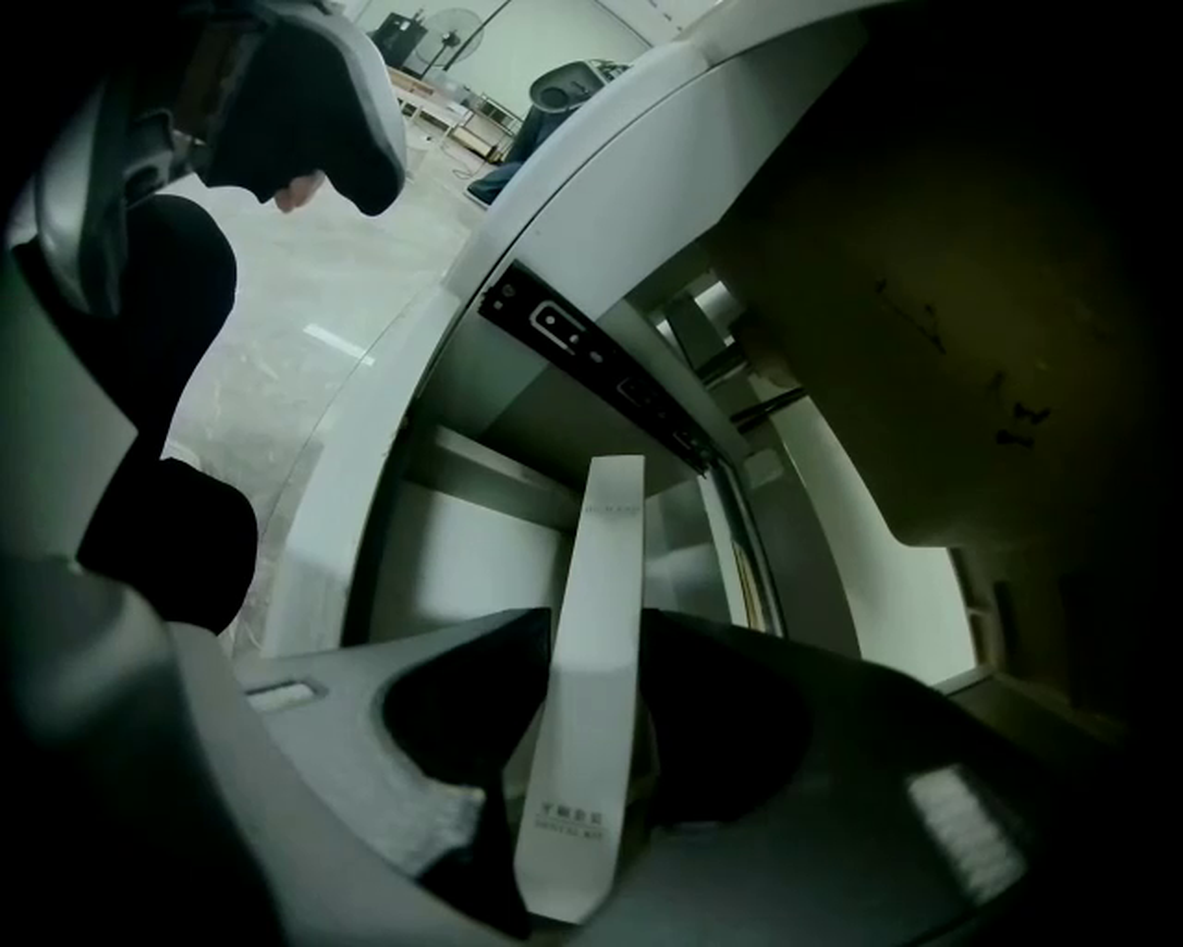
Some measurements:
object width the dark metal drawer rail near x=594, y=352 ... 1.1 inches.
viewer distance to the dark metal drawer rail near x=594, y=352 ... 5.5 inches.
